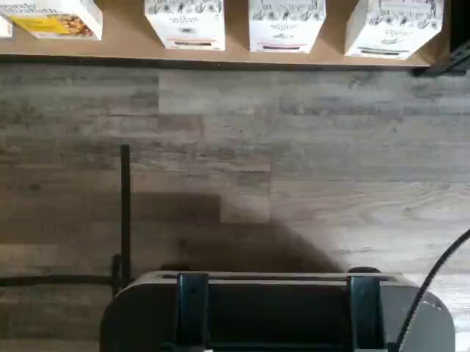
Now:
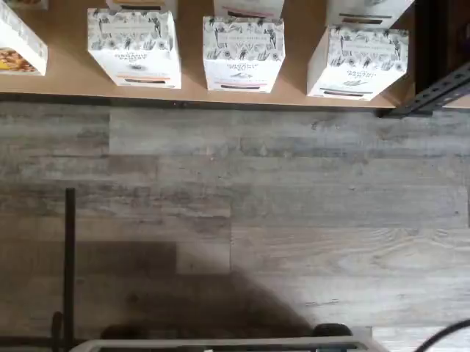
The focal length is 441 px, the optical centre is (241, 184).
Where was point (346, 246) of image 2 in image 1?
[379, 199]
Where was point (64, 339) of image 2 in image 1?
[122, 278]
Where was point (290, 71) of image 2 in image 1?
[329, 31]
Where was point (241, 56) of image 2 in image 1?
[284, 17]
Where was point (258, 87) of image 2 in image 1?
[298, 47]
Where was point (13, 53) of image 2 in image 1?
[76, 18]
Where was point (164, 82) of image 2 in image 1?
[210, 44]
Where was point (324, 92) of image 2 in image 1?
[362, 51]
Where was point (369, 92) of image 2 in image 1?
[405, 51]
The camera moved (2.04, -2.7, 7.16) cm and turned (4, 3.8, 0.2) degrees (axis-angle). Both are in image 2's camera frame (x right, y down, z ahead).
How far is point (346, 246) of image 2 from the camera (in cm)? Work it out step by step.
In image 1: (379, 199)
Lens distortion: small
Corrected for the turn = (379, 199) rotated by (-4, -3.8, -0.2) degrees = (348, 229)
Parallax in y = 229 − 246 = -17 px
Pixels from centre = 229 − 184 = 45 px
Depth = (focal length × move down − pixels from centre × move ahead) / parallax = (441 × (-2.7) − 45 × 7.16) / (-17) = (-1190.7 − 322.2) / (-17) = -1512.9 / (-17) = 89.0 cm
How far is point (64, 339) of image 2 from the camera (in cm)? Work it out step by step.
In image 1: (122, 278)
Lens distortion: small
Corrected for the turn = (122, 278) rotated by (-4, -3.8, -0.2) degrees = (88, 314)
Parallax in y = 314 − 339 = -25 px
Pixels from centre = 314 − 184 = 130 px
Depth = (focal length × move down − pixels from centre × move ahead) / parallax = (441 × (-2.7) − 130 × 7.16) / (-25) = (-1190.7 − 930.8) / (-25) = -2121.5 / (-25) = 84.9 cm
